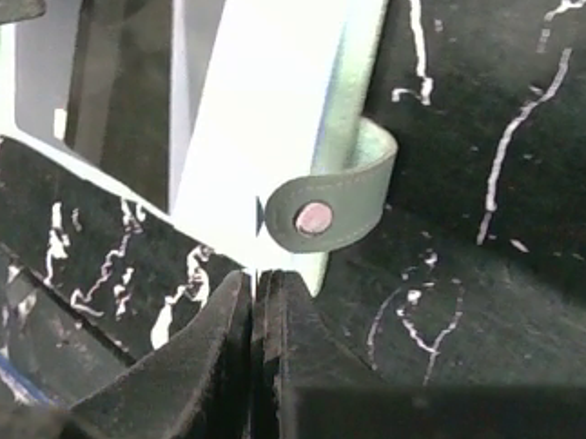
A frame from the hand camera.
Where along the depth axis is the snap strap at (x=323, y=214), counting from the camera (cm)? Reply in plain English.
The camera is separated from the snap strap at (x=323, y=214) by 16.6 centimeters.

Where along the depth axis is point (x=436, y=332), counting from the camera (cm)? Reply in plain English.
The camera is separated from point (x=436, y=332) by 20.3 centimeters.

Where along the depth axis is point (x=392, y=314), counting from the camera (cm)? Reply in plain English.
The camera is separated from point (x=392, y=314) by 21.1 centimeters.

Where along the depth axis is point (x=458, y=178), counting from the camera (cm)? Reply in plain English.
The camera is separated from point (x=458, y=178) by 18.4 centimeters.

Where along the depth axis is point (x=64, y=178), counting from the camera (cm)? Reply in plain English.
The camera is separated from point (x=64, y=178) by 28.3 centimeters.

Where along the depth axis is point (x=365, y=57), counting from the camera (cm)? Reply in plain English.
The camera is separated from point (x=365, y=57) by 18.2 centimeters.

